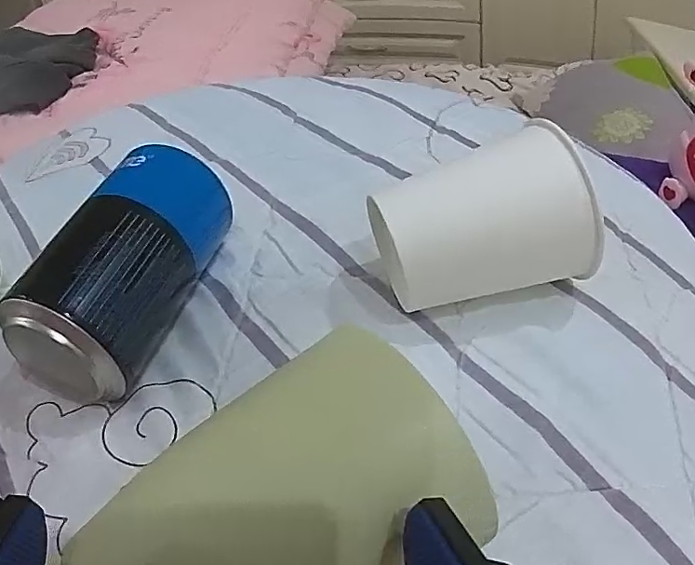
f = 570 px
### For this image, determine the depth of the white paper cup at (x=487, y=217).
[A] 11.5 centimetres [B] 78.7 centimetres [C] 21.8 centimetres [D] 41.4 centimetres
[C] 21.8 centimetres

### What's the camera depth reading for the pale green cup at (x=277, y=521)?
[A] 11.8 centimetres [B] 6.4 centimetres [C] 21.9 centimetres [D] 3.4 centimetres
[A] 11.8 centimetres

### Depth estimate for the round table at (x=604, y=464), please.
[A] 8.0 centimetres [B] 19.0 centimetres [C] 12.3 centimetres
[B] 19.0 centimetres

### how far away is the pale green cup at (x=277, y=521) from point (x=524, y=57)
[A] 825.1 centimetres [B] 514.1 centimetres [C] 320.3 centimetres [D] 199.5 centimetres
[D] 199.5 centimetres

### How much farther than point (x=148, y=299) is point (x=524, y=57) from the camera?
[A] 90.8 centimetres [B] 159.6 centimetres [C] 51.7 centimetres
[B] 159.6 centimetres

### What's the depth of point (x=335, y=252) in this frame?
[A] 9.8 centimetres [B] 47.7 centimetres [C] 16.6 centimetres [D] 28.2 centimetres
[D] 28.2 centimetres

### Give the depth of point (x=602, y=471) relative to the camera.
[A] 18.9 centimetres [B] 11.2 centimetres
[A] 18.9 centimetres

